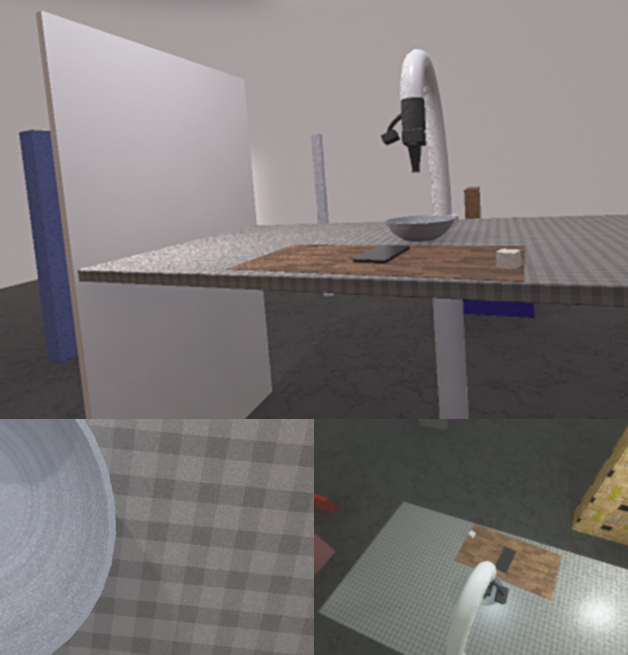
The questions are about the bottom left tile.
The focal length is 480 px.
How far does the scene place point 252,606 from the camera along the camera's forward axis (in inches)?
10.98

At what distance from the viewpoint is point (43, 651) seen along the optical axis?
8.75 inches

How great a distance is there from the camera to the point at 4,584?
251 mm

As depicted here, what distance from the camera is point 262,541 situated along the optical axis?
0.875 feet

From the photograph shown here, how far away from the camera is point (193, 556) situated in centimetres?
26.6

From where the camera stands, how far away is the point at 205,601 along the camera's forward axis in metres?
0.276

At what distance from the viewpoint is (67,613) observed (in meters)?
0.225
